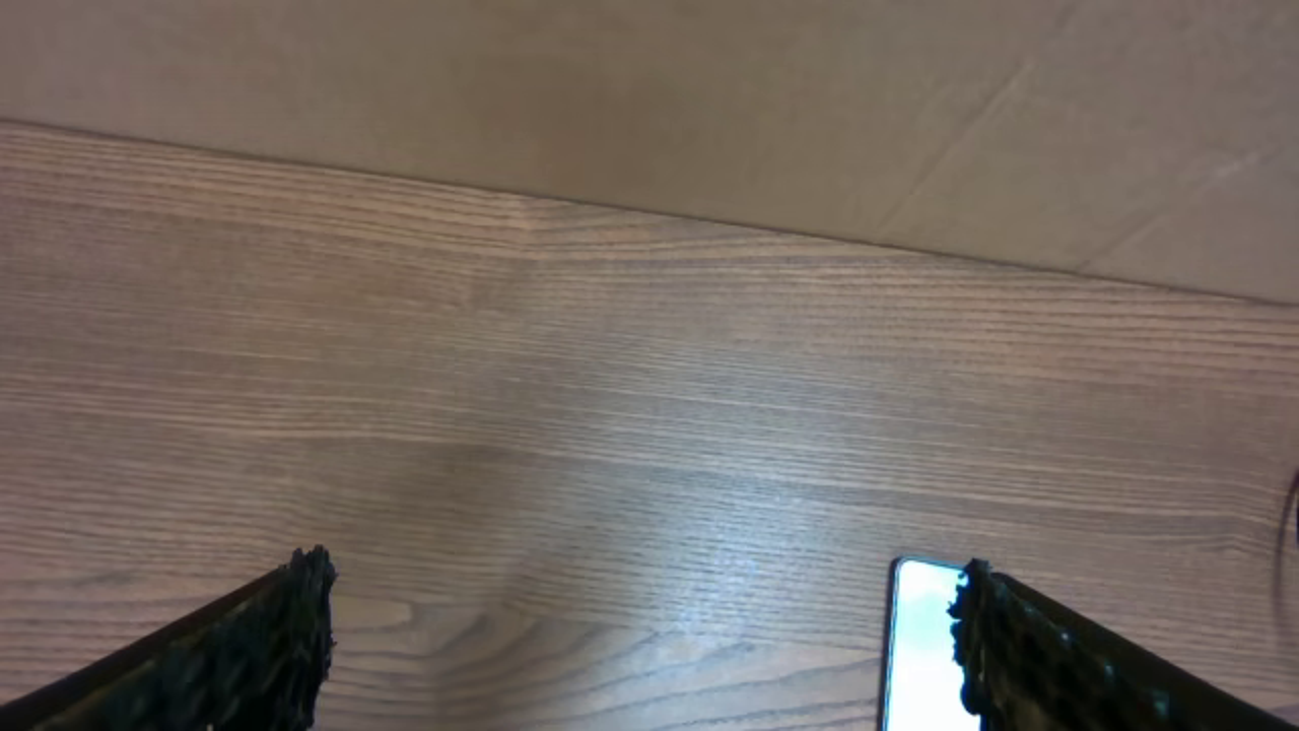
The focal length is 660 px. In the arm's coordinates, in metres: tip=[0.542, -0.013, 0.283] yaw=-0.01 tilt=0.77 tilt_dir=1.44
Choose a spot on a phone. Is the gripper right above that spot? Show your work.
Phone: at (922, 681)
Spot straight below the gripper: (589, 584)
Gap right in the image ≈ 0.184 m
Gap up in the image ≈ -0.050 m
Image right, in the arm's axes = (cos(yaw), sin(yaw)) = (cos(-0.01), sin(-0.01)) = (1.000, -0.010)
Image up, in the arm's axes = (-sin(yaw), cos(yaw)) = (0.010, 1.000)
Move = gap right × image right + gap up × image up = 0.184 × (1.000, -0.010) + (-0.050) × (0.010, 1.000) = (0.183, -0.052) m
New position = tip + move = (0.542, -0.013) + (0.183, -0.052) = (0.725, -0.065) m
Length of the move = √(0.183² + (-0.052)²) = 0.190 m
Lined up (within 0.02 m)? 0.190 ≥ 0.02, so no
